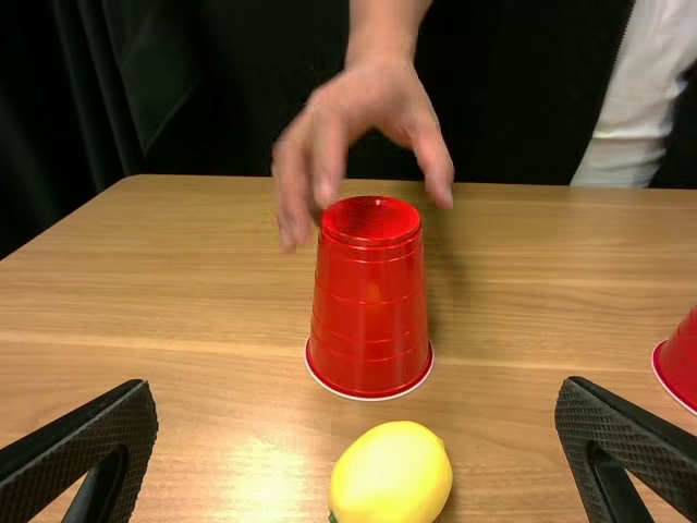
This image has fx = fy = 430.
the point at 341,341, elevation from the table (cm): 4
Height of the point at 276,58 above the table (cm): 16
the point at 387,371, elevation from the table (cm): 2
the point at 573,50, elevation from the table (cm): 17
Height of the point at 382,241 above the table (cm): 11
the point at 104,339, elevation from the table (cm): 0
